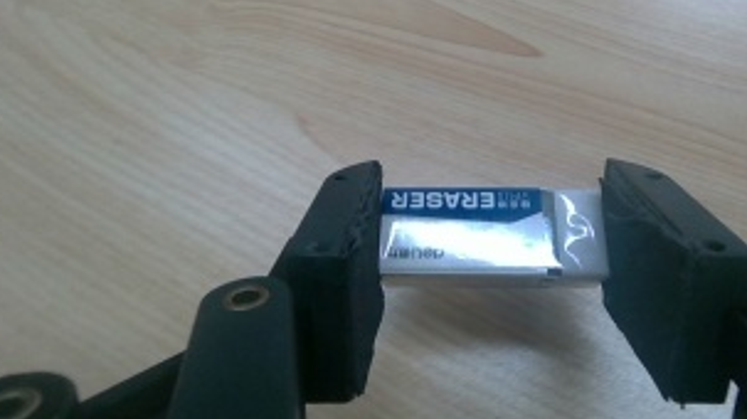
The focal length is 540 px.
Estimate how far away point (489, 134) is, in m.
0.153
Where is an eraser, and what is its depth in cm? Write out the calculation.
Pixel: (484, 235)
Edges: (494, 188), (494, 284)
Span in the image = 284 − 188 = 96 px
Physical span ≈ 1.6 cm
Depth = focal length × physical span ÷ span in the image = 540 × 1.6 ÷ 96 = 9.0 cm
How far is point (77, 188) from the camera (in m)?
0.150
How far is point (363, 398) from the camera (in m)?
0.122
